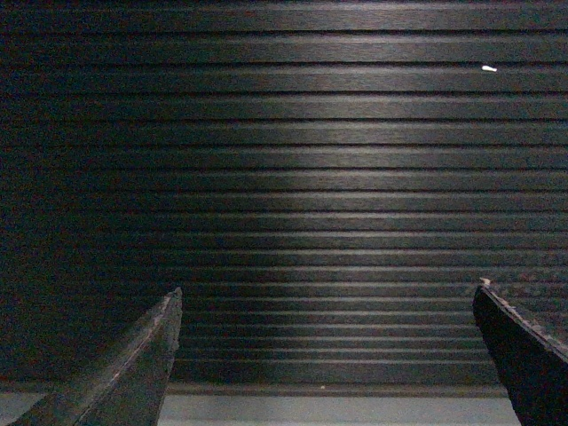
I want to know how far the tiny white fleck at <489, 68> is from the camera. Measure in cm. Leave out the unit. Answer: 29.0
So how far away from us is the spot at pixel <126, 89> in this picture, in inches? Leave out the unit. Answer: 11.6
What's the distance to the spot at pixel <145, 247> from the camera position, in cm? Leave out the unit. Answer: 37.3
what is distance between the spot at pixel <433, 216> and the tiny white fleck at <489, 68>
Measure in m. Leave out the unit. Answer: 0.134
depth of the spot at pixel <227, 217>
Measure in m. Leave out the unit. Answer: 0.341
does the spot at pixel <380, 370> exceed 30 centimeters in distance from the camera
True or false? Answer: true
